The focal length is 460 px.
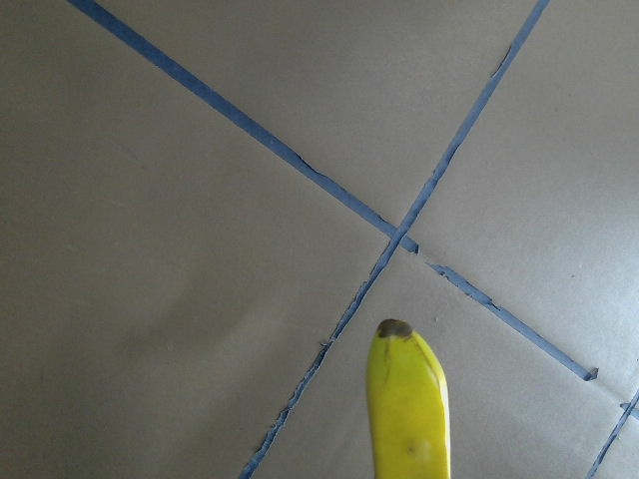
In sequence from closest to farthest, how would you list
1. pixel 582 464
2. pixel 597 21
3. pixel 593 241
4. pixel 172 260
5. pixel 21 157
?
pixel 21 157 < pixel 172 260 < pixel 597 21 < pixel 593 241 < pixel 582 464

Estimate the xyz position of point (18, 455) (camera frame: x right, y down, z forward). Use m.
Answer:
(-0.211, 0.150, 0.322)

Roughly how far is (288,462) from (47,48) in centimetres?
35.9

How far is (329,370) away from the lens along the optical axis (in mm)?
398

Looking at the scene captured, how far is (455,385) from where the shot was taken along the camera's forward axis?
45.0 cm

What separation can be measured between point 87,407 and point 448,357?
12.17 inches

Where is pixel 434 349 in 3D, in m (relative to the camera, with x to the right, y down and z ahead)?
(0.107, 0.101, 0.433)

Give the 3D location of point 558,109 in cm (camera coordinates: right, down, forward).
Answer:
(22.4, -12.5, 43.6)

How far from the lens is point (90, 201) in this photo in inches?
12.25

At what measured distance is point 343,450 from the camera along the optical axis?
0.417 meters

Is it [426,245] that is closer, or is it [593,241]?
[426,245]

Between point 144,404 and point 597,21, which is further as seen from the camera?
point 597,21

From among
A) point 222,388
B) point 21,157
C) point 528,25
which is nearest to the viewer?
point 21,157

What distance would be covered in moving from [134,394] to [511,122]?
38.9 cm

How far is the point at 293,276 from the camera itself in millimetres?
371

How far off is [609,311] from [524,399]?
5.45 inches

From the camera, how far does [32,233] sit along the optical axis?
303mm

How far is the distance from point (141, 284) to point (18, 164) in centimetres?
10.9

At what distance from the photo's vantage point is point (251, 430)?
1.252 feet

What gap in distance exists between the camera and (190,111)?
32.3cm

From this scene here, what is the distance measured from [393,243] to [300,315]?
10.1 centimetres

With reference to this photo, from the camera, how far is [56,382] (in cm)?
32.3

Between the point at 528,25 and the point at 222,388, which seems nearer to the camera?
the point at 222,388
